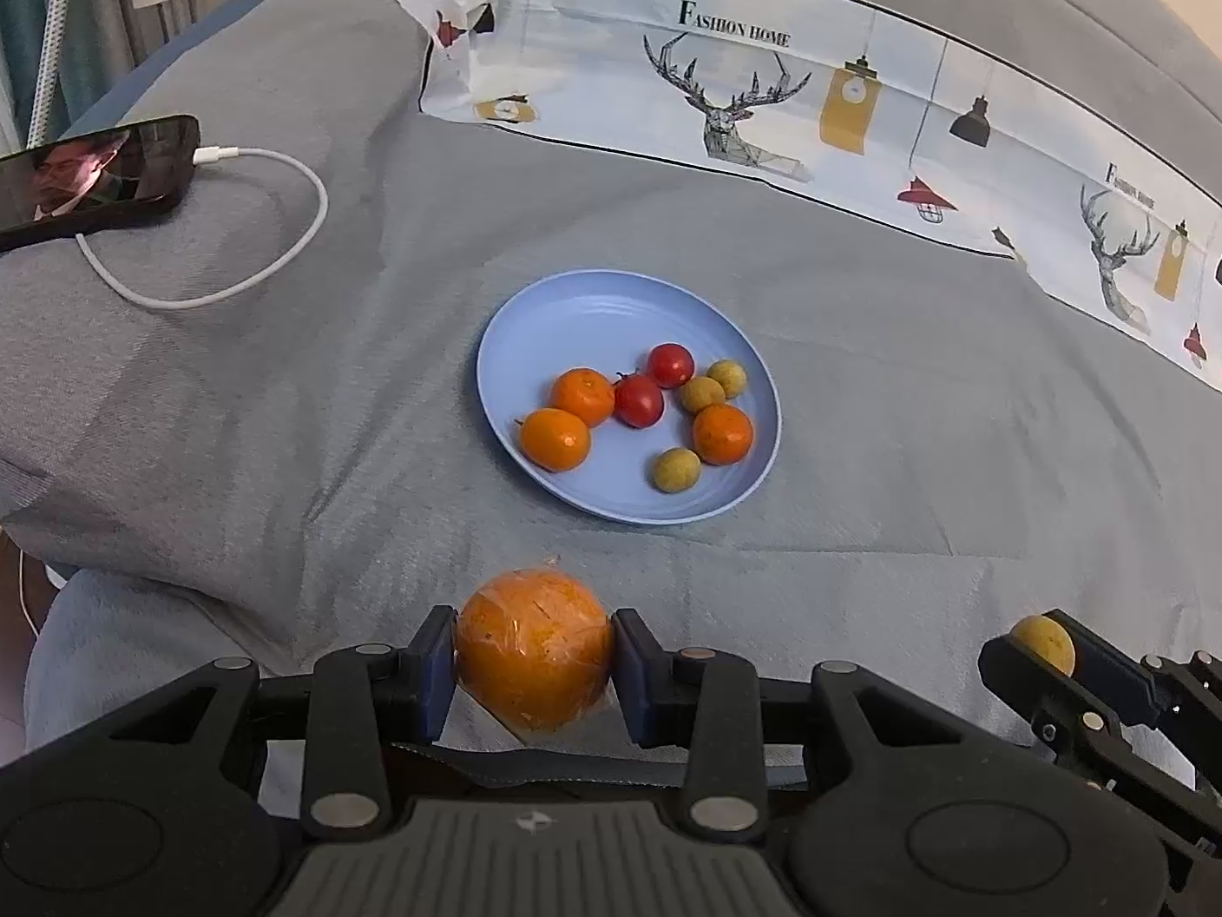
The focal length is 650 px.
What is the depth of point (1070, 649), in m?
0.14
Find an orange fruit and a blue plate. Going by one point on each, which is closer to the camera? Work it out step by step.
Orange fruit: at (723, 432), depth ≈ 38.0 cm
Blue plate: at (579, 319), depth ≈ 43.7 cm
Compare the depths: 38.0 < 43.7
Closer: orange fruit
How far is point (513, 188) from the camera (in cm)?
51.2
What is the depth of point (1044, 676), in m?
0.13
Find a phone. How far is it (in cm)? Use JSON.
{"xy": [115, 178], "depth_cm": 23.4}
